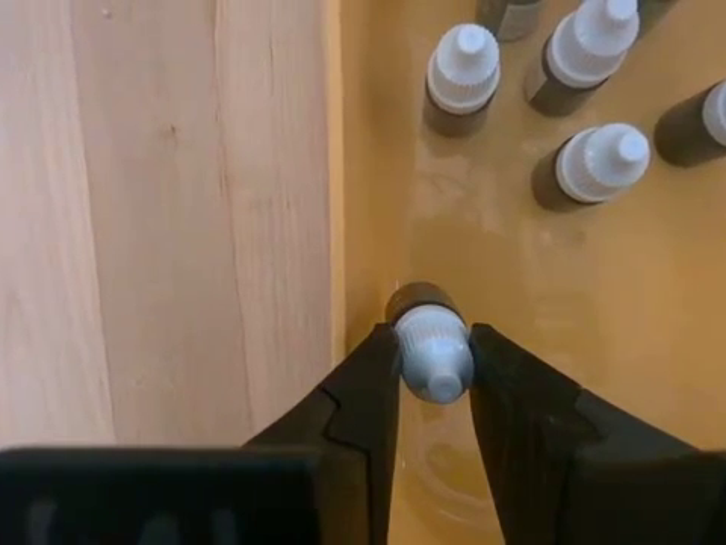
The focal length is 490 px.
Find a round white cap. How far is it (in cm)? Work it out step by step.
Location: (463, 62)
Endpoints: (428, 69), (498, 69)
Size in the image = 498 − 428 = 70 px
Real size ≈ 1.6 cm
Depth = focal length × real size ÷ size in the image = 490 × 1.6 ÷ 70 = 11.2 cm
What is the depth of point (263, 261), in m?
0.157
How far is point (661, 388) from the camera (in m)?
0.142
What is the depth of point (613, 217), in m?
0.143
